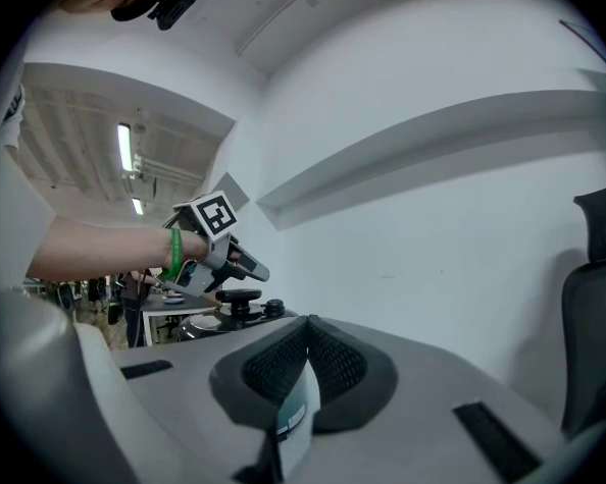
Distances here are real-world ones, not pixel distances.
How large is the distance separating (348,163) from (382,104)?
23.7 centimetres

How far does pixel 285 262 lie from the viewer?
0.820 m

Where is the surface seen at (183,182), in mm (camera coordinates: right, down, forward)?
(-2299, -1115, 2427)

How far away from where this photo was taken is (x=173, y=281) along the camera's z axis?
0.591ft

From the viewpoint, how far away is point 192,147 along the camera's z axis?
1.953 m

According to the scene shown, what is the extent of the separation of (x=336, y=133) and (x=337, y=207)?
0.288 metres

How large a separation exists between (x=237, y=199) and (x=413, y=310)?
3.161 feet

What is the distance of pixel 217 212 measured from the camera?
21.7cm

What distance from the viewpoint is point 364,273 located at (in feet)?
1.732

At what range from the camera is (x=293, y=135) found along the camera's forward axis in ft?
2.111

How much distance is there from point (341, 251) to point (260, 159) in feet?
2.293

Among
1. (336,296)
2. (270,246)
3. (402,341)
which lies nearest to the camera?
(402,341)

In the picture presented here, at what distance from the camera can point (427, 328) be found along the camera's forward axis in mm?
358

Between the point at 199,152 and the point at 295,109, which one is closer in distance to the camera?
the point at 295,109

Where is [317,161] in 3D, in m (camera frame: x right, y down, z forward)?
(0.052, -0.295, 0.520)

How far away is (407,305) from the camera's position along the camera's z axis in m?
0.414

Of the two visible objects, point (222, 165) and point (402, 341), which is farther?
point (222, 165)

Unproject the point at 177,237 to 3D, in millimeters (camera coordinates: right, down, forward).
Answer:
(-177, -5, 183)

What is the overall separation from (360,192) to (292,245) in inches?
16.67

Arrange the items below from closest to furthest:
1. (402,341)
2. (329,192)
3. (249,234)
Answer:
1. (402,341)
2. (329,192)
3. (249,234)

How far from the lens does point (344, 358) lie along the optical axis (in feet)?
0.231

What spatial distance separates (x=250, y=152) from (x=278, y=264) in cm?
69.2

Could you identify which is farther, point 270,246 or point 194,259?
point 270,246
